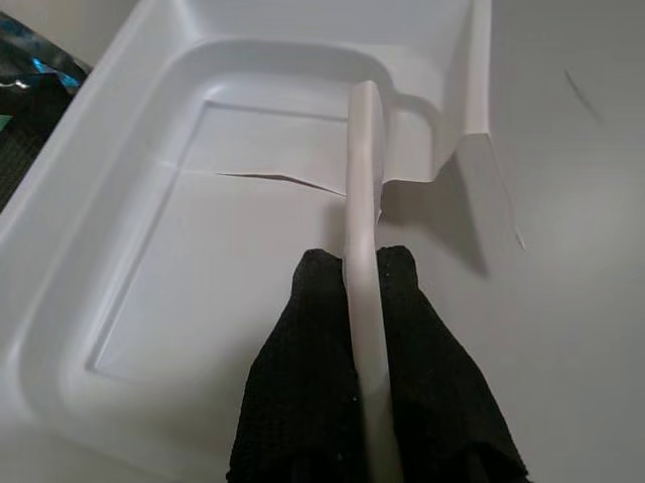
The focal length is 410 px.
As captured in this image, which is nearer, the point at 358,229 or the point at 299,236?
the point at 358,229

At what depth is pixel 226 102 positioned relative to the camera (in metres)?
0.214

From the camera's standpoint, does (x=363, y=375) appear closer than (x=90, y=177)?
Yes

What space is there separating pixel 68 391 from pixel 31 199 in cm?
7.6

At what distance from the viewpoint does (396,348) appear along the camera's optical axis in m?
0.064

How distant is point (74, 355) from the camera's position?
6.52 inches

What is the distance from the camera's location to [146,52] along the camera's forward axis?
0.644ft

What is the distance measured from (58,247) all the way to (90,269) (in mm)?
15

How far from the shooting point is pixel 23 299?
0.156 metres

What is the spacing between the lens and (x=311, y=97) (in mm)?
208

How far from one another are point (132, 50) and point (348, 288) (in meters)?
0.180

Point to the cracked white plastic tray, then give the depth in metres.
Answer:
(202, 262), 0.172 metres

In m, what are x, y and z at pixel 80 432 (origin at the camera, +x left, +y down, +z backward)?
(0.091, 0.072, -0.152)

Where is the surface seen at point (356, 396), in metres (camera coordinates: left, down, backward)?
(-0.005, 0.024, -0.061)

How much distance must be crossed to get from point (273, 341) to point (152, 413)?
0.368 ft

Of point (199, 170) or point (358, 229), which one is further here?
point (199, 170)

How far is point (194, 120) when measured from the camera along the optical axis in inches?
8.27

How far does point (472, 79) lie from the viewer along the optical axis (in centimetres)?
16.5
